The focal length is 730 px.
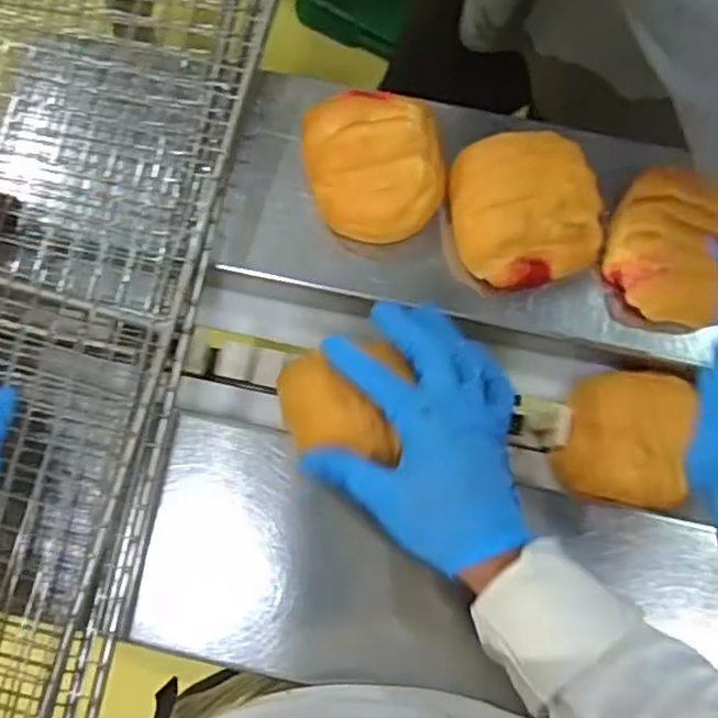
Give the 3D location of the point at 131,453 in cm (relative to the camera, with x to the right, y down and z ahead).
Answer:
(-14.3, 6.0, 42.5)

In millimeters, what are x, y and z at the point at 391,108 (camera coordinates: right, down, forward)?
(14, -160, 495)

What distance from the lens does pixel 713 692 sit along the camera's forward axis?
0.375 metres

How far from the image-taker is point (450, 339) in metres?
0.470

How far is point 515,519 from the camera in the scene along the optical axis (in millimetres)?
447

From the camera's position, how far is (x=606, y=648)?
0.379 metres

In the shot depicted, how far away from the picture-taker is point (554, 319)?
54.5 cm

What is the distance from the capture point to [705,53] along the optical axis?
36.5 cm

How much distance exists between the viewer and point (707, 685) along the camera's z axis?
14.89 inches

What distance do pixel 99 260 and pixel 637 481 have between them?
1.261ft

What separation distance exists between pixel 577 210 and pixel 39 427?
37.1 centimetres

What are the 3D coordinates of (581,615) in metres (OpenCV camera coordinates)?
(0.108, 0.134, 0.390)

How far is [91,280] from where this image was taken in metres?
0.453

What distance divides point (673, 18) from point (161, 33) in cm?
32.1

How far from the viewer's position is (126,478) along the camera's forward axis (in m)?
0.421
